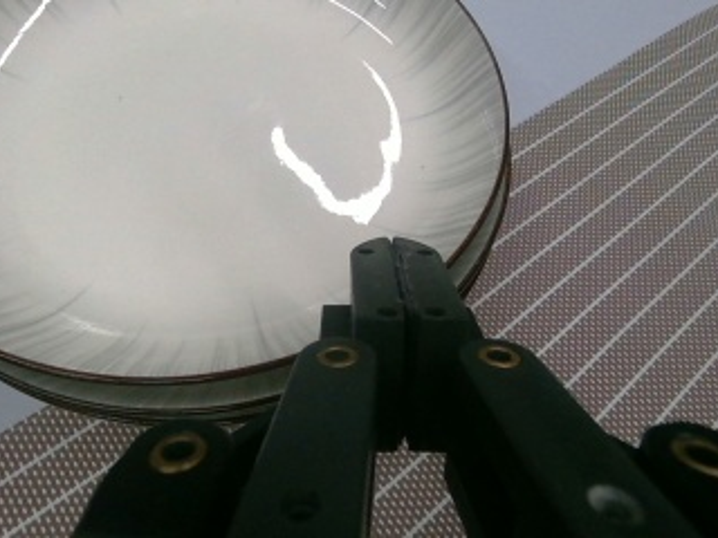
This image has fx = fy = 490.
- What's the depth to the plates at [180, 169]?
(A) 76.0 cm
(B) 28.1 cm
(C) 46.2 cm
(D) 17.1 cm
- (D)
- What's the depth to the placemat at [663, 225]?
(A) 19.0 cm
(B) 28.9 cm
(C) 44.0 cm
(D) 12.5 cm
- (A)
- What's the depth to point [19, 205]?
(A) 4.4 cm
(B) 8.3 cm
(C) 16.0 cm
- (C)
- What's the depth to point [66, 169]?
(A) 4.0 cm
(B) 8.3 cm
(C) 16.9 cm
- (C)
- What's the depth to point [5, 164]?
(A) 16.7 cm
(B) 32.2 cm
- (A)
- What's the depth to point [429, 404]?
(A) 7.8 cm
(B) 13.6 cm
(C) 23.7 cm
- (A)
